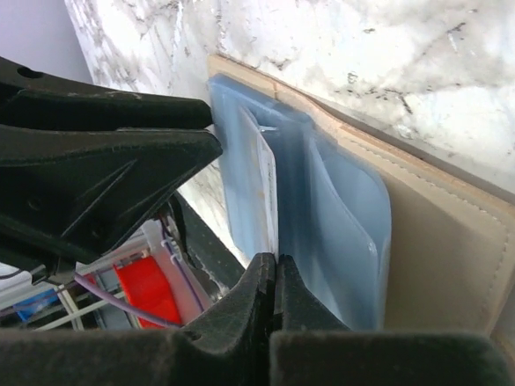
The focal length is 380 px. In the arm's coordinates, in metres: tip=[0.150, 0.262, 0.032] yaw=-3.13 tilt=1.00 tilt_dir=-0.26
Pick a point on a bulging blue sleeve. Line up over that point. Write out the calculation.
Bulging blue sleeve: pixel (339, 220)
Spot straight below the gripper: (325, 239)
Gap right in the picture ≈ 0.019 m
Gap up in the picture ≈ 0.028 m
Picture right, in the arm's axes = (cos(yaw), sin(yaw)) = (cos(-3.13), sin(-3.13)) = (-1.000, -0.012)
Picture up, in the arm's axes = (-sin(yaw), cos(yaw)) = (0.012, -1.000)
Move = gap right * picture right + gap up * picture up = 0.019 * (-1.000, -0.012) + 0.028 * (0.012, -1.000) = (-0.019, -0.028) m
New position = tip + move = (0.150, 0.262) + (-0.019, -0.028) = (0.131, 0.234) m
Distance to move = sqrt((-0.019)^2 + (-0.028)^2) = 0.034 m
Lined up already (within 0.02 m)? 0.034 >= 0.02, so no
